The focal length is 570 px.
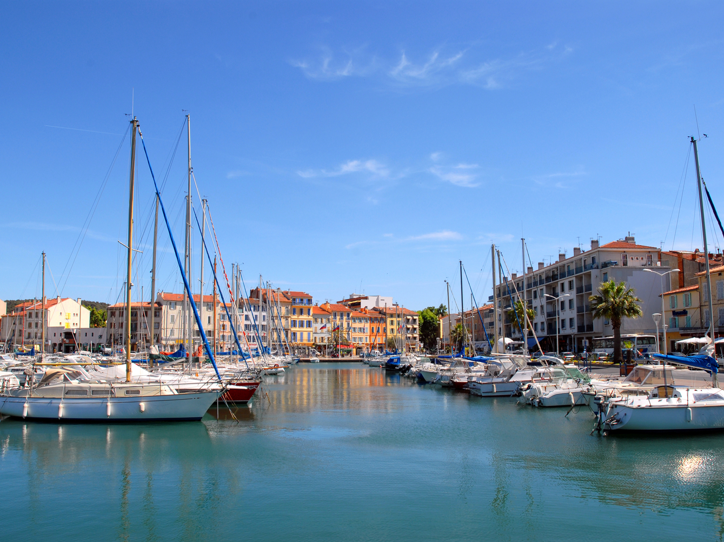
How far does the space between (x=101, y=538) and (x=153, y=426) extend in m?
15.4

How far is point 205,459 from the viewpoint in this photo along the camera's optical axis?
22557 millimetres

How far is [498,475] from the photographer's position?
2006cm

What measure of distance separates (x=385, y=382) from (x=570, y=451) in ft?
143

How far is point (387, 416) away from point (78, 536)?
23055 millimetres

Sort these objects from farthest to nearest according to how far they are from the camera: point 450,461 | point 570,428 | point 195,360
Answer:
point 195,360, point 570,428, point 450,461

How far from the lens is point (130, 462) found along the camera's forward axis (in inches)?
869

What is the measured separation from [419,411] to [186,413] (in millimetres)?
15618

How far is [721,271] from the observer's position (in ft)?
182

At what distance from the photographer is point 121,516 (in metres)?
15.9

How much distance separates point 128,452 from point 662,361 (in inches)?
1189

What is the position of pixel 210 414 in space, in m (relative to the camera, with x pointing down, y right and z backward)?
(8.47, -8.90, -33.57)

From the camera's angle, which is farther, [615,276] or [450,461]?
[615,276]

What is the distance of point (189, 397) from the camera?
29241 millimetres

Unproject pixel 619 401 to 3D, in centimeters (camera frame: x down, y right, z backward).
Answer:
(596, 1174, -2598)

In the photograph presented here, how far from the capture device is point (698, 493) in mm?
17688

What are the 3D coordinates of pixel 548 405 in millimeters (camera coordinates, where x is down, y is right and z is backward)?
(8636, 11902, -36448)

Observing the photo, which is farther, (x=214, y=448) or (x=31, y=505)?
(x=214, y=448)

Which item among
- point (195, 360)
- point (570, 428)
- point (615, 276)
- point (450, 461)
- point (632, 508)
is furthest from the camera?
point (615, 276)

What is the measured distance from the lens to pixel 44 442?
84.4ft

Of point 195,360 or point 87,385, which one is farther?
point 195,360

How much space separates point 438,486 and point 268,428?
1358 cm

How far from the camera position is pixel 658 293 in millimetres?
73834
